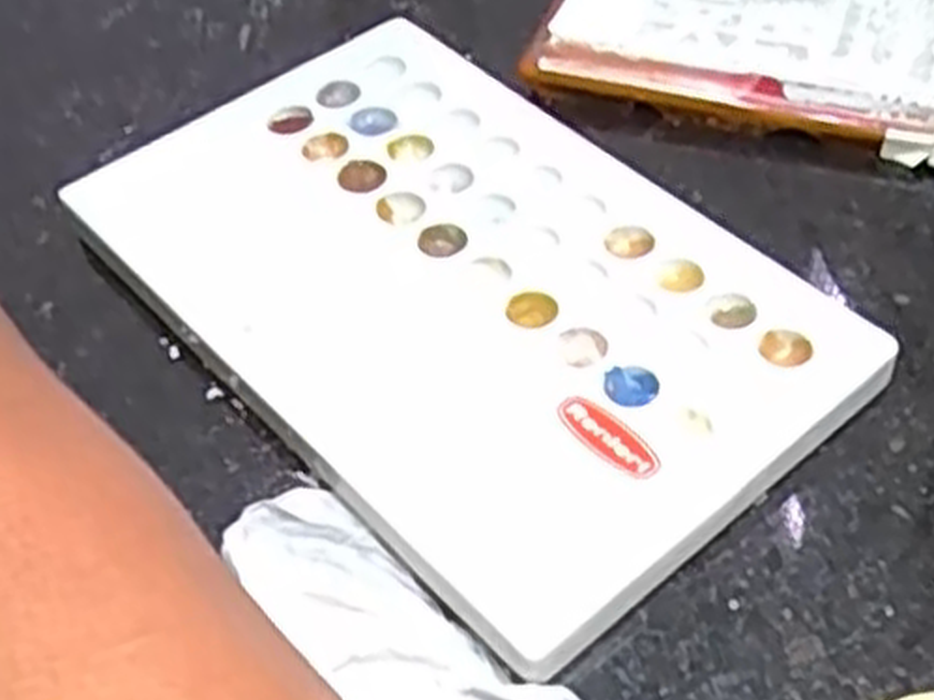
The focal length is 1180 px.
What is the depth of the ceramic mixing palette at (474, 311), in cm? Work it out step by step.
Opposite edges: (273, 78), (728, 528)
Physical size ≈ 12.9 cm
Apparent size = sqrt((728 - 273)^2 + (528 - 78)^2) = 640 px
Distance from the camera = focal length * physical size / apparent size = 1180 * 12.9 / 640 = 23.8 cm
